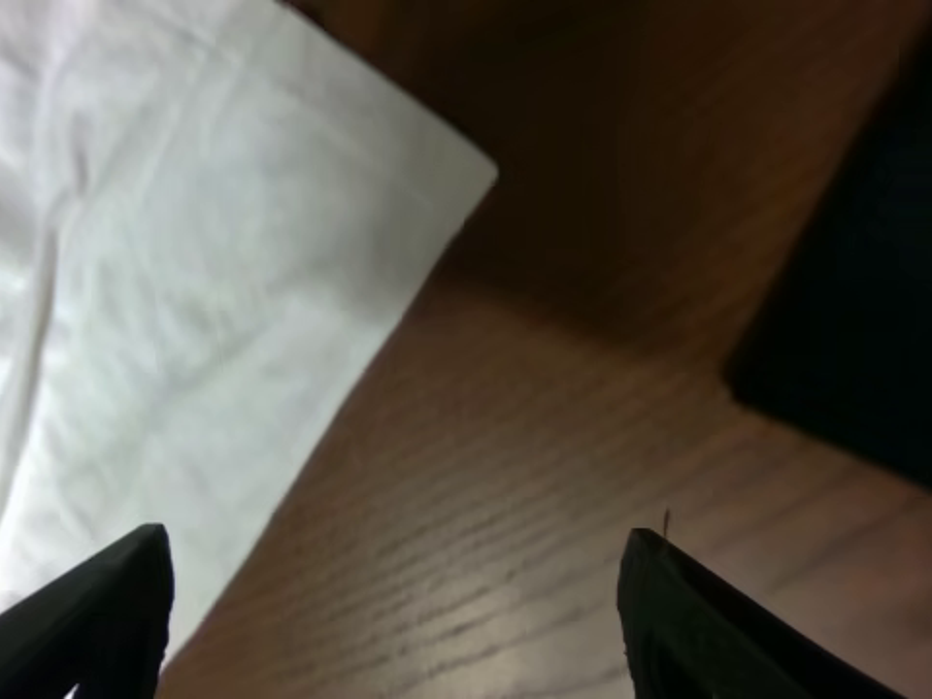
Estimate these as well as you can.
**Question:** Estimate the distance from the fingertips to the white cloth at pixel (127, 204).
**Answer:** Measured at the fingertips, my distance to the white cloth is 14.5 centimeters.

